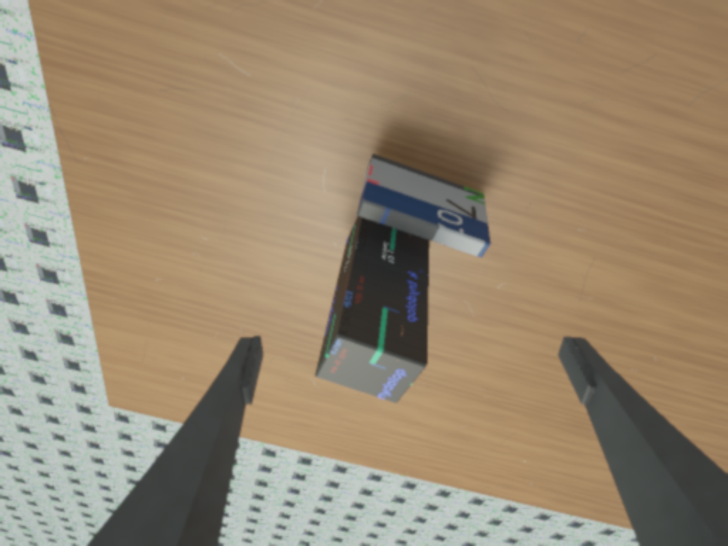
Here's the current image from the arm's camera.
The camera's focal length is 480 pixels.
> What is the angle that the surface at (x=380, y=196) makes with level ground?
89°
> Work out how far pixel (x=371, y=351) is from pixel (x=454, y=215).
0.07 metres
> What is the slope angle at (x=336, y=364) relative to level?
0°
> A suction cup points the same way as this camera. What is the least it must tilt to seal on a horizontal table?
42°
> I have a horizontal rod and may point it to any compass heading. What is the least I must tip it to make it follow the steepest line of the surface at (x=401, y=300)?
90°
